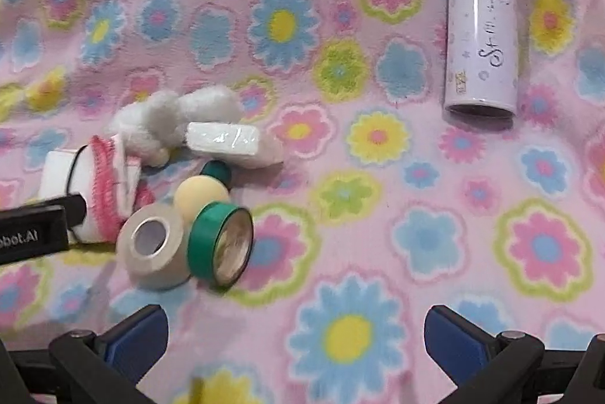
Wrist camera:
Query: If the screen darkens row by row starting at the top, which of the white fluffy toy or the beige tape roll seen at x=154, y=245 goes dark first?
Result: The white fluffy toy.
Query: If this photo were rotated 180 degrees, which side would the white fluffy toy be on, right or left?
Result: Right.
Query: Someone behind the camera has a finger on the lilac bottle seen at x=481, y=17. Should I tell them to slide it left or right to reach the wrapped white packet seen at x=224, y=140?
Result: Left.
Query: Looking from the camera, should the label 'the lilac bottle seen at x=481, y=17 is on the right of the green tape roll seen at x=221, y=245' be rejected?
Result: No.
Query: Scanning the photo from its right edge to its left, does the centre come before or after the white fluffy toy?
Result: Before.
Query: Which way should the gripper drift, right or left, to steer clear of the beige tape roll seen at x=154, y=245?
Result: Right.
